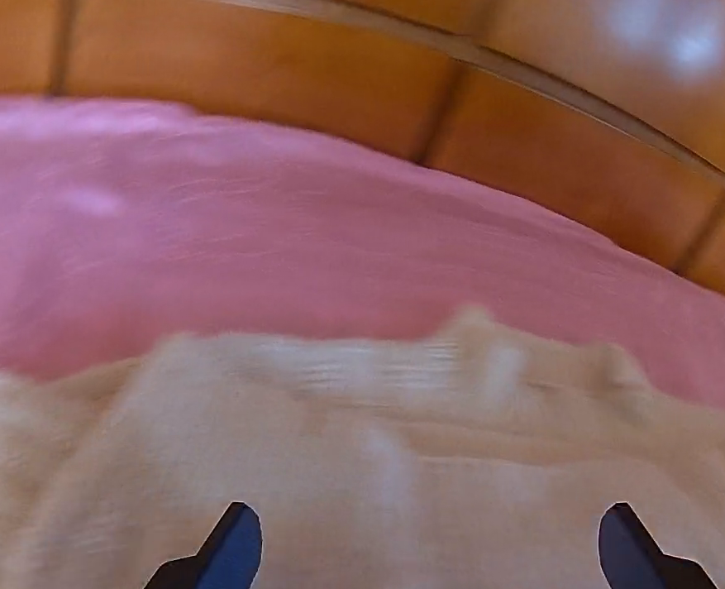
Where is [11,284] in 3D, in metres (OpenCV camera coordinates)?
(-0.167, -0.012, 0.200)

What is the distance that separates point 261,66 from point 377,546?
43.7 cm

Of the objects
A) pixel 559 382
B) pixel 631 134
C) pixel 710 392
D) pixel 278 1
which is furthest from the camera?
pixel 631 134

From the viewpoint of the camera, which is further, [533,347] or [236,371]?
[533,347]

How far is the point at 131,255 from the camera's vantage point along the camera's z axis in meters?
0.244

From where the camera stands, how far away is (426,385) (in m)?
0.212

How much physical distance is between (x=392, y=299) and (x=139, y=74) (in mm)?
364

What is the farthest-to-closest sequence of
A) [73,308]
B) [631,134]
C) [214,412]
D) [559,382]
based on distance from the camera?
[631,134] > [559,382] > [73,308] > [214,412]

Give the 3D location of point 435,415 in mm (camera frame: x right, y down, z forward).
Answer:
(29, 48, 199)

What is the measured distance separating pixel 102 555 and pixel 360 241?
0.248 m

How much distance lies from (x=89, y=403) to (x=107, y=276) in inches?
3.11

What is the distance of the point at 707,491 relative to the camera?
20.9cm

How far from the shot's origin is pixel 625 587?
7.9cm

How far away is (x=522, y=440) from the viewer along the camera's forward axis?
20.3 cm

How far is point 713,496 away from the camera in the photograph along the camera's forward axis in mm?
207

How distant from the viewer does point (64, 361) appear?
0.177 m

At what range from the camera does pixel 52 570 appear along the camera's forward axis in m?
0.110

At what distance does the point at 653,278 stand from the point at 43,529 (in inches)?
21.44

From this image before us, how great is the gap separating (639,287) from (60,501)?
18.72 inches

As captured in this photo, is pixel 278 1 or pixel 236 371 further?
pixel 278 1

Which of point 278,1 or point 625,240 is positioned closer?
point 278,1

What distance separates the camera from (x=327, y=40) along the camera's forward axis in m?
0.439

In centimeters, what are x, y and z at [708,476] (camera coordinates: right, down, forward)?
(18.9, 9.5, 22.0)
